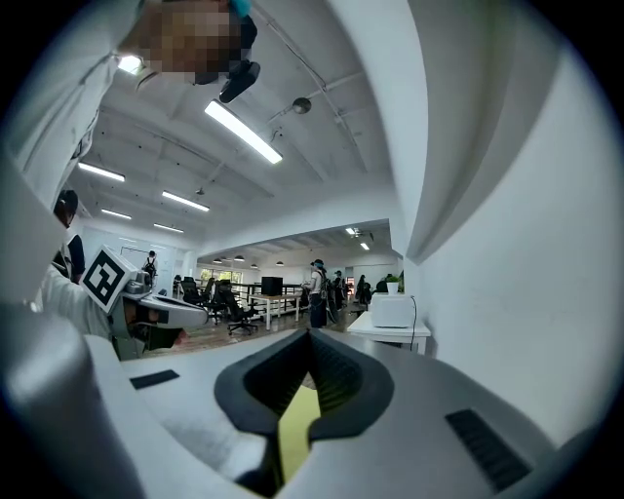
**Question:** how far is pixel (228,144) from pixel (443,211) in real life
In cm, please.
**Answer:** ~297.9cm

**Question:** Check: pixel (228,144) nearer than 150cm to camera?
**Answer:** Nope

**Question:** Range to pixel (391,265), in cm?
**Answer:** Depth: 475.3cm.

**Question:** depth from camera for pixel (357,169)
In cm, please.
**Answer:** It's roughly 247.0cm from the lens.

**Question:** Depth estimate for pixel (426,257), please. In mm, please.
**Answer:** The camera is 1185mm from pixel (426,257).

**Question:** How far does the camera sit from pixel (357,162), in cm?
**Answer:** About 232.9cm.

